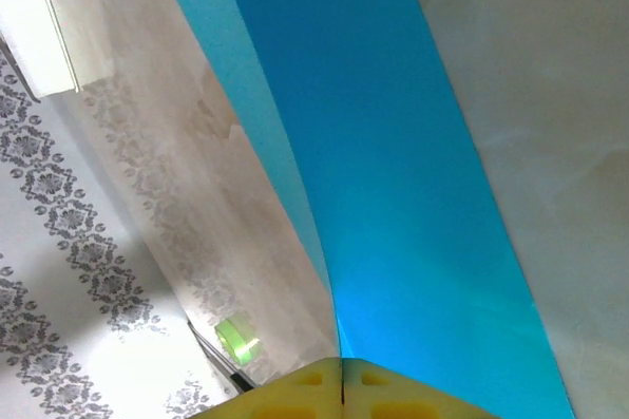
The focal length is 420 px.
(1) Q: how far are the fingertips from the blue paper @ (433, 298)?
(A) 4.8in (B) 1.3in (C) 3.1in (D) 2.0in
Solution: (B) 1.3in
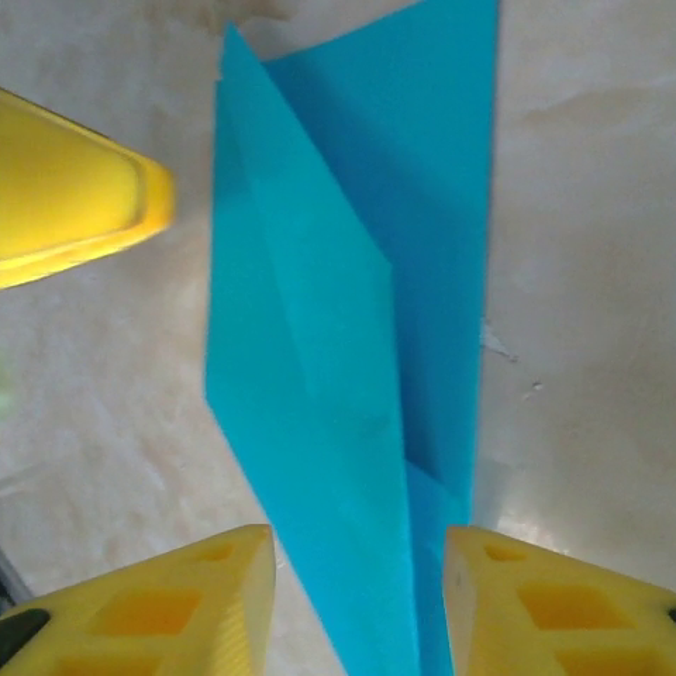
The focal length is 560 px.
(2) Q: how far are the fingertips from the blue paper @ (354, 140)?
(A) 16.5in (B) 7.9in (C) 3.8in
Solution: (C) 3.8in
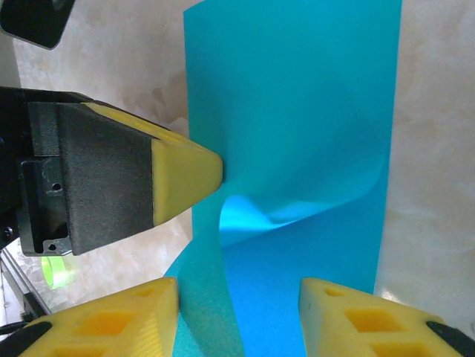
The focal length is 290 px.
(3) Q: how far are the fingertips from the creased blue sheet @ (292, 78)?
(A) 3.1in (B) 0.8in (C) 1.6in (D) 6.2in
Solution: (A) 3.1in
